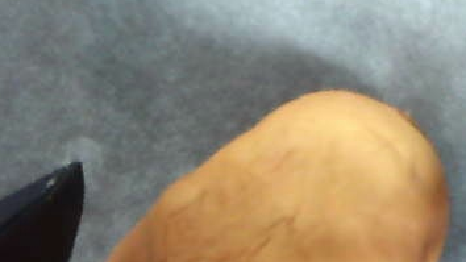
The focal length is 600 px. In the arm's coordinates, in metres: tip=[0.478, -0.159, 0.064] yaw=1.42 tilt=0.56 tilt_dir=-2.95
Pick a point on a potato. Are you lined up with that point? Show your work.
Potato: pixel (279, 248)
Going straight down, the gripper lands at: (282, 178)
Offset right in the picture ~ 0.002 m
Offset up in the picture ~ -0.013 m
Picture right, in the arm's axes = (cos(yaw), sin(yaw)) = (cos(1.42), sin(1.42)) = (0.150, 0.989)
Picture up, in the arm's axes = (-sin(yaw), cos(yaw)) = (-0.989, 0.150)
Move = offset right * picture right + offset up * picture up = 0.002 * (0.150, 0.989) + (-0.013) * (-0.989, 0.150) = (0.013, 0.000) m
Target = tip + move = (0.478, -0.159) + (0.013, 0.000) = (0.491, -0.159) m
Length of the move = sqrt(0.013**2 + 0.000**2) = 0.013 m
Lined up (within 0.02 m)? 0.013 < 0.02, so yes
